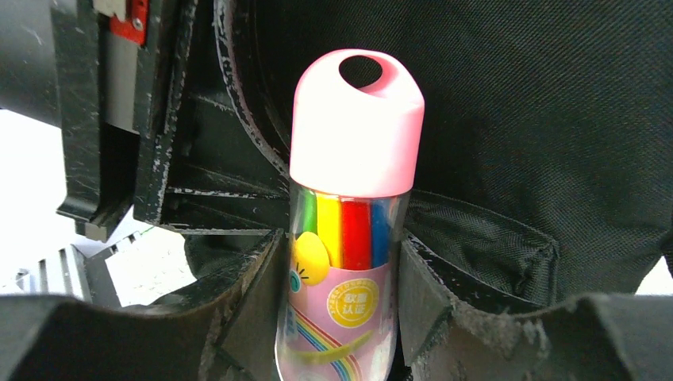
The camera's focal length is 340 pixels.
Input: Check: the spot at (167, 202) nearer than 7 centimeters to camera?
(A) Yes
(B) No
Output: B
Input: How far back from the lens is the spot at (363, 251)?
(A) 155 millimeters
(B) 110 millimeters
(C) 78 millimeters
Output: B
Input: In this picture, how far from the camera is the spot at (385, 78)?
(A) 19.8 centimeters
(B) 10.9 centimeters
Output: B
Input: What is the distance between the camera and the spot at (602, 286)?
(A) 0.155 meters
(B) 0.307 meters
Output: A
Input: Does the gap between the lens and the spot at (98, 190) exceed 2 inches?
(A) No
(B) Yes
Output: B
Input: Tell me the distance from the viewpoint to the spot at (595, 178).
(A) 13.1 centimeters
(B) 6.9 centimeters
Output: A
